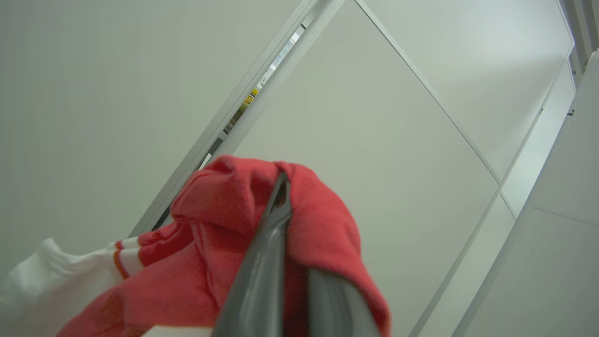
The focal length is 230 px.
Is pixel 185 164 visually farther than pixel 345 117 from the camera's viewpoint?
No

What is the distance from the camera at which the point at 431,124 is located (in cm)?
75.5

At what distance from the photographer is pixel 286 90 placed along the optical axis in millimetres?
548

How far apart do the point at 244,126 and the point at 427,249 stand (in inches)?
33.84

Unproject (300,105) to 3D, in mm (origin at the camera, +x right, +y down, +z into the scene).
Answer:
(8, -154, 569)

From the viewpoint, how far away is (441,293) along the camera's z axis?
37.35 inches

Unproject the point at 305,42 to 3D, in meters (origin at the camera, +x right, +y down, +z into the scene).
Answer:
(0.021, -0.300, 0.548)

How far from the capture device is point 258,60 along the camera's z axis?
0.507 m

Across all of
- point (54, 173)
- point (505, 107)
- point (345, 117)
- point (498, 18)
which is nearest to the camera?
point (54, 173)

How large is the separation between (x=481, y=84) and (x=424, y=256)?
2.263 feet

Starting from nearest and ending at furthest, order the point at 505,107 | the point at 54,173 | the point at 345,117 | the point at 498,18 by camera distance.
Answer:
1. the point at 54,173
2. the point at 345,117
3. the point at 498,18
4. the point at 505,107

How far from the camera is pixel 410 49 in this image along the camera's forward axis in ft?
2.121

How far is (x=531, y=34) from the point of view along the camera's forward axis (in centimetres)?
86.6

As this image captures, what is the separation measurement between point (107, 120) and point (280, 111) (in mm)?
345

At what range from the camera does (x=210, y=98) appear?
489 millimetres

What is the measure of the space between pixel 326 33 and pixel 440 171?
0.631 m

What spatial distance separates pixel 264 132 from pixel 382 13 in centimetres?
44.2

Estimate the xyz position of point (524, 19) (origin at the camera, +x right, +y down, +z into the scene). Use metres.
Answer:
(0.897, -0.581, 0.830)

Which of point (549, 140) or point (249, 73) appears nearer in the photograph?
point (249, 73)

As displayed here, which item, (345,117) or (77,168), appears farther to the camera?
(345,117)

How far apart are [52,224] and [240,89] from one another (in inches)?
17.85

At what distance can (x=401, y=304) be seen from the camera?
91.6cm

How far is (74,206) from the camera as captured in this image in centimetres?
42.5
